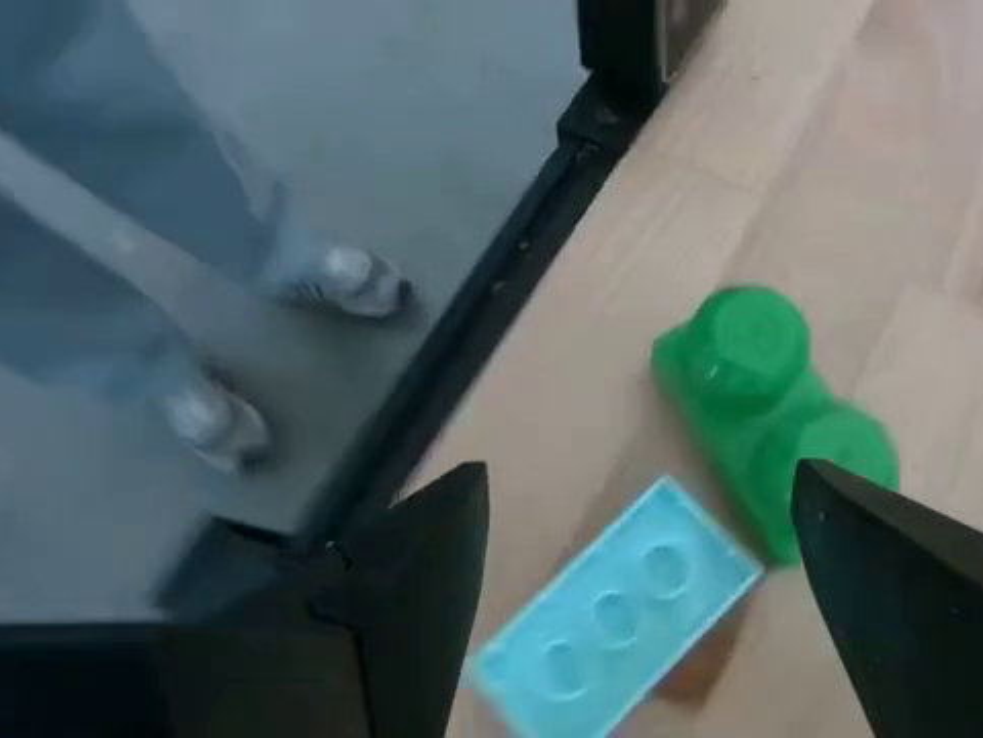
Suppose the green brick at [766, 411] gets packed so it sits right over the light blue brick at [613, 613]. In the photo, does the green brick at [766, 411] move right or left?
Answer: left
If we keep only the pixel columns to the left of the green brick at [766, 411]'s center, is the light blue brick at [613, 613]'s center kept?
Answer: yes
